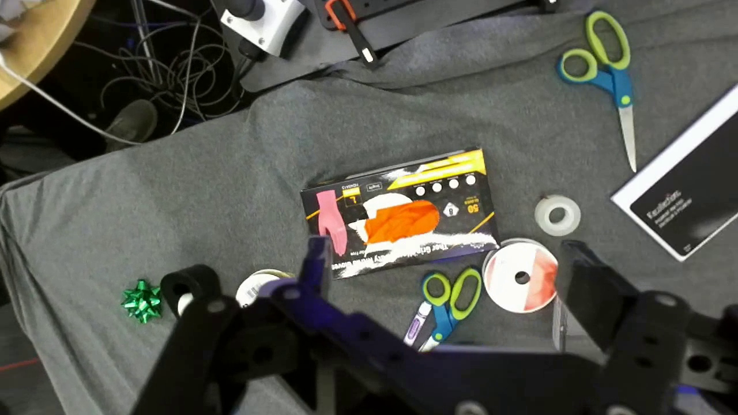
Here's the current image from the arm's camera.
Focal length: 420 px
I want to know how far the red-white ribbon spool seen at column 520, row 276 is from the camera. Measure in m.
0.579
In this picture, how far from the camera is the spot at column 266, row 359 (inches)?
4.5
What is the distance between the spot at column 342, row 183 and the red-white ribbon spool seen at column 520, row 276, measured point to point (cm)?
27.5
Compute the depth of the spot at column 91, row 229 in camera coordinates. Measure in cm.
69.0
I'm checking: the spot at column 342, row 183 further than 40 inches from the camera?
No.
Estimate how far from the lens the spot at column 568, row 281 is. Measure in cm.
15.2
